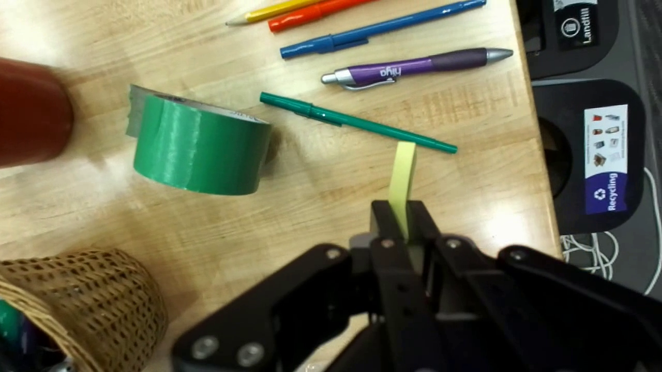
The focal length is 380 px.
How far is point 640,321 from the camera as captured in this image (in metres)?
0.091

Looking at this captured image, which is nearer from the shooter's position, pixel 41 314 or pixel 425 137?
pixel 41 314

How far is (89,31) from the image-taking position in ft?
0.960

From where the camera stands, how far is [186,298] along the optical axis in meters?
0.328

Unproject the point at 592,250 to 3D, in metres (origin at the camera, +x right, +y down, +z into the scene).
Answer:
(0.886, 0.218, 1.288)

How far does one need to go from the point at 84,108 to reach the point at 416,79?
26.2 cm

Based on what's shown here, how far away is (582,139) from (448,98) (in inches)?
23.21

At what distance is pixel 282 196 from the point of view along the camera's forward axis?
307mm

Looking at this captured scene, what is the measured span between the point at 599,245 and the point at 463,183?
129.5cm

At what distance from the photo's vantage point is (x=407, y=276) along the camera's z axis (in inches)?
3.96

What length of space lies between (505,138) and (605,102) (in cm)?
58.0

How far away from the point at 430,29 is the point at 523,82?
80mm

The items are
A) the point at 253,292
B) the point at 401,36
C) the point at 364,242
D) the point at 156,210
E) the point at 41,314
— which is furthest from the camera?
the point at 156,210

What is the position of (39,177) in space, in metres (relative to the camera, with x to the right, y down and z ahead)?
(-0.242, -0.007, 0.315)

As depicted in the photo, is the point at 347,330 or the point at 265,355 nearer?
the point at 265,355

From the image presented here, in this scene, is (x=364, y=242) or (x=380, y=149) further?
(x=380, y=149)

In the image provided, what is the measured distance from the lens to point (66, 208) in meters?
0.319

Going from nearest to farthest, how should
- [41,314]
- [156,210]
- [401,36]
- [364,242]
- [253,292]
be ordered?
[253,292] < [364,242] < [41,314] < [401,36] < [156,210]

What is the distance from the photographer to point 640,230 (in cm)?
127.6

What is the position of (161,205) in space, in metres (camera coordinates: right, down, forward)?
(-0.141, 0.016, 0.314)

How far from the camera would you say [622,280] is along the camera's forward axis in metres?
1.306

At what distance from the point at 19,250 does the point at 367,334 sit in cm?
36.5

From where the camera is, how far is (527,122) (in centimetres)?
28.6
